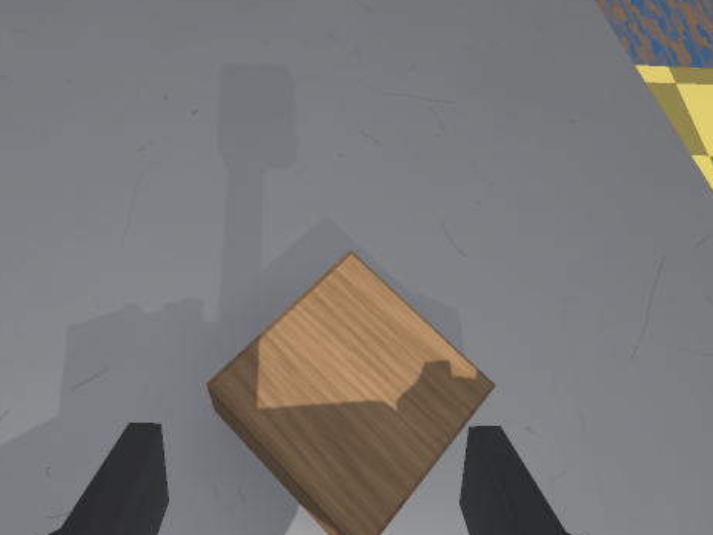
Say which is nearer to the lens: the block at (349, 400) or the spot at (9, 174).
The block at (349, 400).
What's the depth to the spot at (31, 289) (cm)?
Roughly 20cm.
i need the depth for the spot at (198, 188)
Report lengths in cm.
Roughly 23cm.
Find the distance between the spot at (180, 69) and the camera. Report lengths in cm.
Roughly 25cm.
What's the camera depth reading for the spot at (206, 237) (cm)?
Roughly 22cm.
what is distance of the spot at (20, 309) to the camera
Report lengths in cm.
Roughly 19cm.
